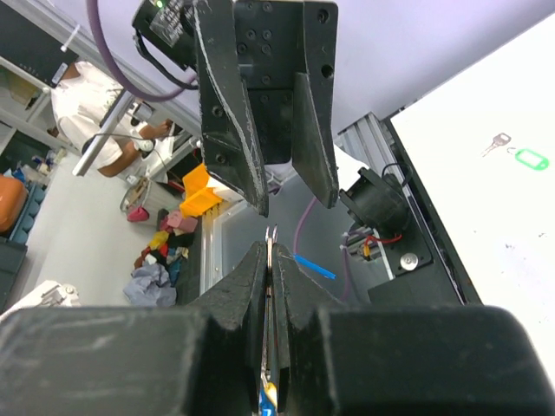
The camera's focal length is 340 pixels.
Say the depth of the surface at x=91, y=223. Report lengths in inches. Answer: 95.1 inches.
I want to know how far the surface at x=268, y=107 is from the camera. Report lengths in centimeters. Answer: 22.2 centimeters.
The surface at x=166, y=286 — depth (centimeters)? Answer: 239.3 centimeters.
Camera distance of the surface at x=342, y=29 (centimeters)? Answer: 63.4 centimeters.
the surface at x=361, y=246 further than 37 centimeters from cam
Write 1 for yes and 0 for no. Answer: 1
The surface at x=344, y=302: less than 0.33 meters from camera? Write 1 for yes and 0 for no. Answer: 0
